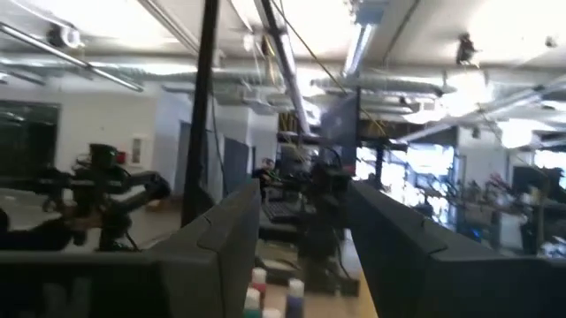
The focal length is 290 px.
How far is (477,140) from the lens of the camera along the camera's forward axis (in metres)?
4.911

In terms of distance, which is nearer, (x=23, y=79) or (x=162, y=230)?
(x=162, y=230)

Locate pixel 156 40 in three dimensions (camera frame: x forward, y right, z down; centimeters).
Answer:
(428.0, -186.2, -181.2)

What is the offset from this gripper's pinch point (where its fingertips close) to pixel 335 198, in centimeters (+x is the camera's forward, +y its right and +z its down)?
(49.8, 10.6, 6.2)

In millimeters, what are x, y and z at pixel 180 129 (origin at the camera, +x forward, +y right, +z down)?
(5879, -2053, -640)

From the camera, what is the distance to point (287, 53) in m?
3.627

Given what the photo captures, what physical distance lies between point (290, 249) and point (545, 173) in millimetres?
4261

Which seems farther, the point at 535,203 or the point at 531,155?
the point at 531,155

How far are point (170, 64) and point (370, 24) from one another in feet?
10.274

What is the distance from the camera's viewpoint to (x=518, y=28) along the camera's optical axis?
11.078 feet

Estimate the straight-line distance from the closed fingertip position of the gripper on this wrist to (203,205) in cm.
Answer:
74.2

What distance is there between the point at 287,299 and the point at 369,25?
10.547 feet

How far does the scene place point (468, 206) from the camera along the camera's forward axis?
467.6 centimetres

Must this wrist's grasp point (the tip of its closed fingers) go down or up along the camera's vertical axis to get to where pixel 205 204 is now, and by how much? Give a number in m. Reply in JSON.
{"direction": "down", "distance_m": 0.103}

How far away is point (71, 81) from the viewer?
5.367 meters

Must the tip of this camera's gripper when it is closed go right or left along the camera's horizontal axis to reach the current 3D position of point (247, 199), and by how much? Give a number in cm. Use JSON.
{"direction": "left", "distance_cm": 2.1}

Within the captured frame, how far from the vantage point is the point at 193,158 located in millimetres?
786

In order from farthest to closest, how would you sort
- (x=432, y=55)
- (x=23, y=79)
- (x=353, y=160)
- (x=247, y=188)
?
1. (x=23, y=79)
2. (x=432, y=55)
3. (x=353, y=160)
4. (x=247, y=188)

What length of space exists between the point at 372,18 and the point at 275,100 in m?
2.840

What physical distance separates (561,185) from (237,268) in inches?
195.91

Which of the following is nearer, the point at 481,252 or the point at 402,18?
the point at 481,252

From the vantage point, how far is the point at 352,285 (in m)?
0.750

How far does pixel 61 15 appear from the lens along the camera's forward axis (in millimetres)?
3892

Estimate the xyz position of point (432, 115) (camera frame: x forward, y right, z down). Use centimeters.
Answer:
(520.5, 276.6, -82.8)

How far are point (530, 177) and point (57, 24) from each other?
22.557ft

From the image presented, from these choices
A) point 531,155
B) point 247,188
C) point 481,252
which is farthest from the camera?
point 531,155

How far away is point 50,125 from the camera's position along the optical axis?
17.327 ft
